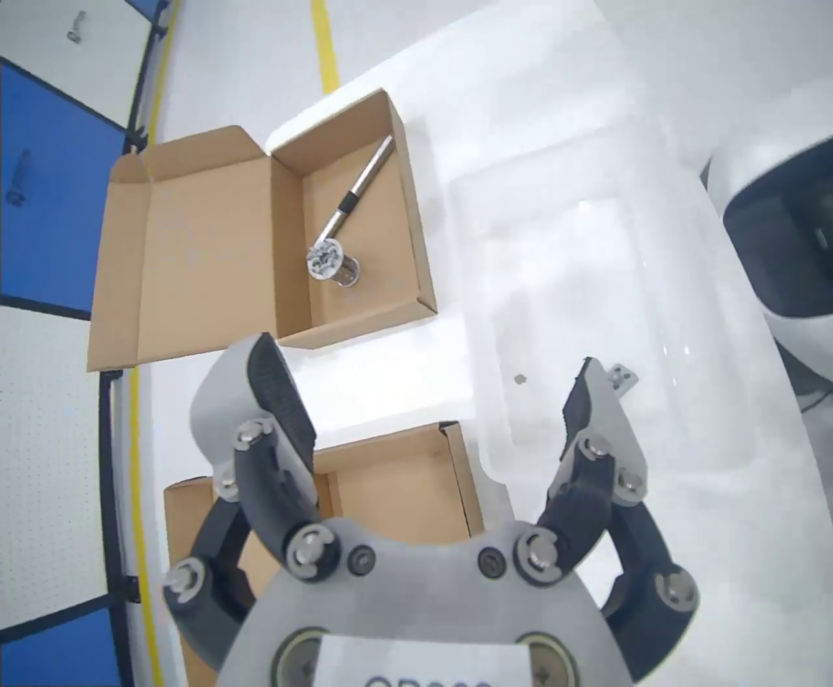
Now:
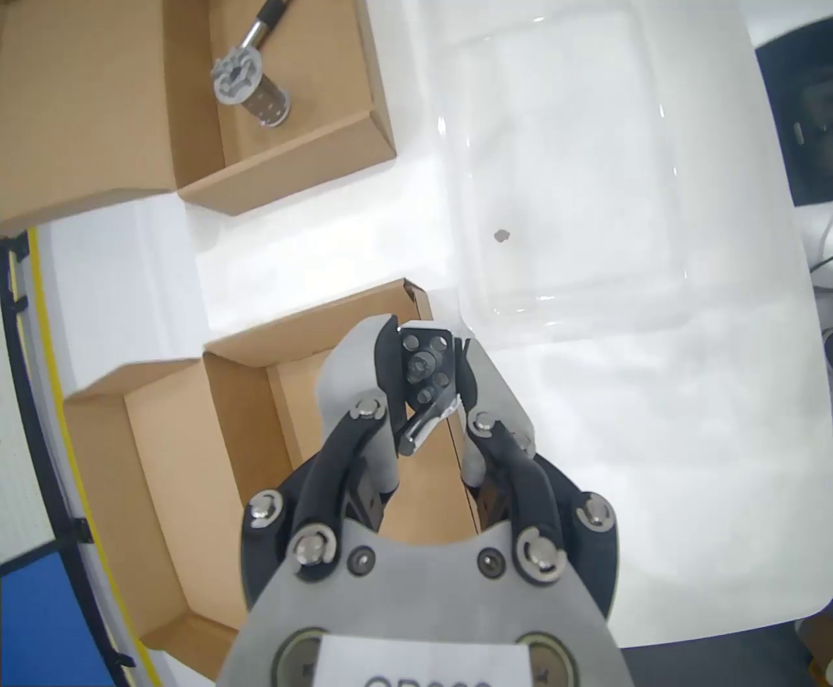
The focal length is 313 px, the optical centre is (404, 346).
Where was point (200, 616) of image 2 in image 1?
out of view
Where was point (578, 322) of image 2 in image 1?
hidden
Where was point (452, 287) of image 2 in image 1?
[480, 419]
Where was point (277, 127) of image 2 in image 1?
[350, 287]
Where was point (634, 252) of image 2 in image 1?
[632, 398]
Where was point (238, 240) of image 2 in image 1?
[315, 367]
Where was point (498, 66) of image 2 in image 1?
[514, 250]
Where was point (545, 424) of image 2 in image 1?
hidden
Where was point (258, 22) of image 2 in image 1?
[338, 211]
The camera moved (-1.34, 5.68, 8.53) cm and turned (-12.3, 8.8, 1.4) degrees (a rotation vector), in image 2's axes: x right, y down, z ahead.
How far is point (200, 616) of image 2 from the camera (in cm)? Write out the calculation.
Same point in image 1: out of view, so can't triangulate
Depth ≈ 32.8 cm
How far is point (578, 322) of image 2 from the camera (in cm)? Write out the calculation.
Same point in image 1: hidden, so can't triangulate
Depth ≈ 26.6 cm
